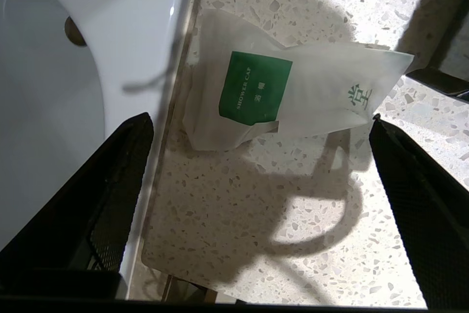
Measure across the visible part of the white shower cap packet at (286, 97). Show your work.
Actual size ≈ 8.4 cm
Opposite edges: (192, 76), (370, 117)
Size in pixels = √((370 − 192)² + (117 − 76)²) = 183 px
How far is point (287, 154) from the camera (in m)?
0.169
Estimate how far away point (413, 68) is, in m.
0.145
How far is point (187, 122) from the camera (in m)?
0.159
